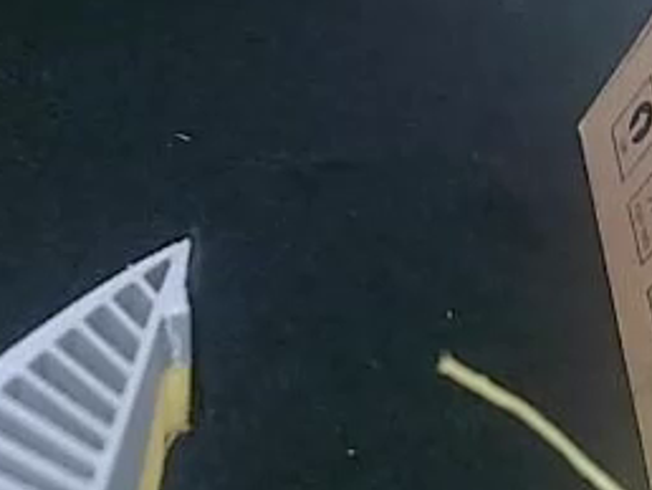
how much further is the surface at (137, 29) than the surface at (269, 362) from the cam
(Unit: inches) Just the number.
2.4
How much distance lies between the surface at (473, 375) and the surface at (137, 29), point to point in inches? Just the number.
5.4
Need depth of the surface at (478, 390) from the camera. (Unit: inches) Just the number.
11.4
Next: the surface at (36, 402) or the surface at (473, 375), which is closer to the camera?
surface at (36, 402)
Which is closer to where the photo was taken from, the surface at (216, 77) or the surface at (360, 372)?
surface at (360, 372)
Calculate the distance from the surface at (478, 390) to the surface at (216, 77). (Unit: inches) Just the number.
4.6
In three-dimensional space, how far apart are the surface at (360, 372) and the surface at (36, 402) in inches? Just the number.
7.1
